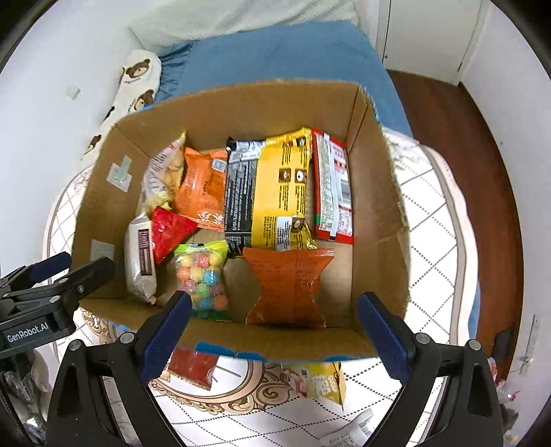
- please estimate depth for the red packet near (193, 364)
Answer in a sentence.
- Seen from the camera, the red packet near (193, 364) lies at a depth of 219 mm.
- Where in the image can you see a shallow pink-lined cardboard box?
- I can't answer that: there isn't a shallow pink-lined cardboard box in the photo.
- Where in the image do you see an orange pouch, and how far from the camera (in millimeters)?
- (289, 285), 188 mm
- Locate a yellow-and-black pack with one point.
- (272, 193)
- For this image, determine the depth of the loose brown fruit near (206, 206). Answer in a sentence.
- I'd need a view that shows the loose brown fruit, and this one doesn't.
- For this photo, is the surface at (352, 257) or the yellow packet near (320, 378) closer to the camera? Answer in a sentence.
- Out of the surface at (352, 257) and the yellow packet near (320, 378), closest to the camera is the yellow packet near (320, 378).
